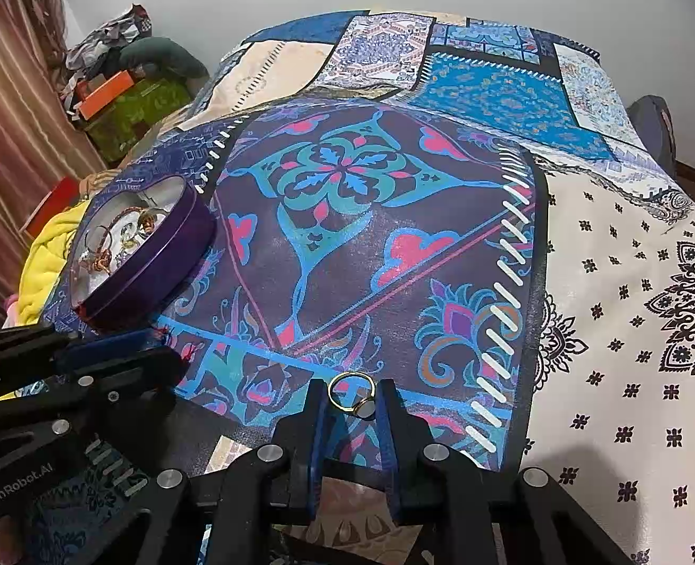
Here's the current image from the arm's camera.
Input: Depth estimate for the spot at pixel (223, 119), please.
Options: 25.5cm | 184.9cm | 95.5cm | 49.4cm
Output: 25.5cm
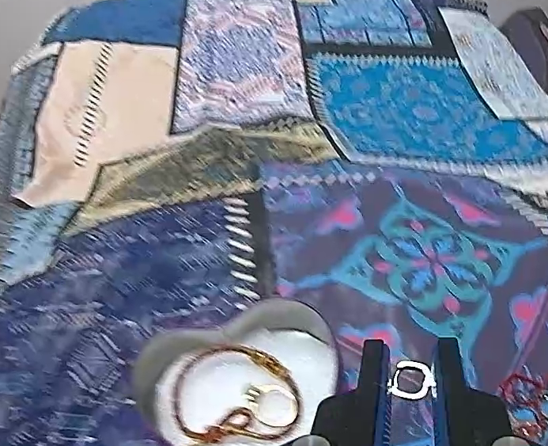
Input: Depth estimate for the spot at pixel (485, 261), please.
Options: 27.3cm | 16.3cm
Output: 27.3cm
